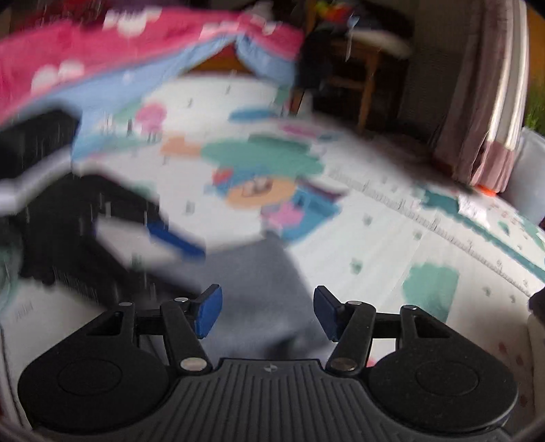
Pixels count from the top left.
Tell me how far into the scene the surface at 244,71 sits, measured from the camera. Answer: 93.0 cm
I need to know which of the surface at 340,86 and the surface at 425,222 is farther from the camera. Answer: the surface at 340,86
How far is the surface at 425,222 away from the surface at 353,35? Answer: 83.4 cm
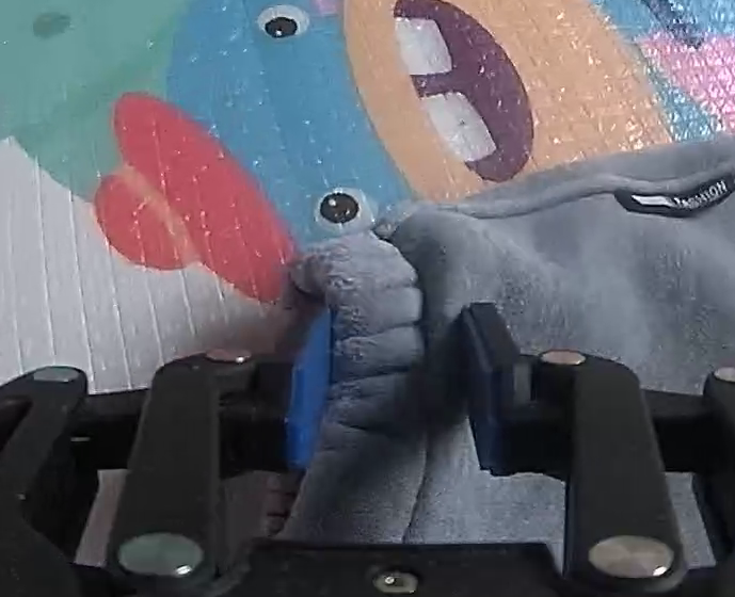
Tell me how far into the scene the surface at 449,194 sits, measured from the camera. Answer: 21.5 cm
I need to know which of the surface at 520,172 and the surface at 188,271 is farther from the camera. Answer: the surface at 520,172
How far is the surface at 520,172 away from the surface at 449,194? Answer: 2.4 cm
